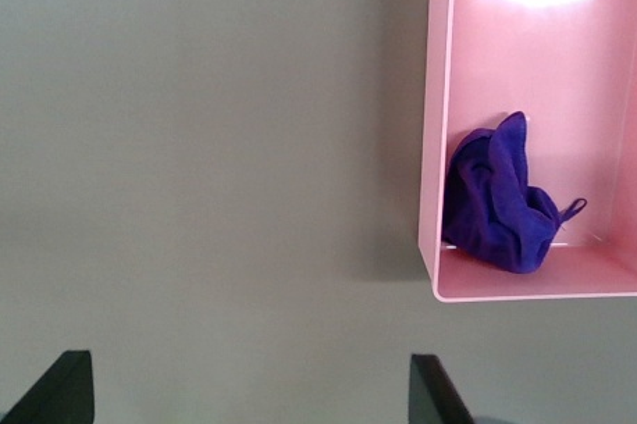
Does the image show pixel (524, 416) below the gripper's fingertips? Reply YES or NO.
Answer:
YES
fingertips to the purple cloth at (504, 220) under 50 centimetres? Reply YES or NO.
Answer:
YES
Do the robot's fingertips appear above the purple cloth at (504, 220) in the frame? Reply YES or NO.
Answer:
NO
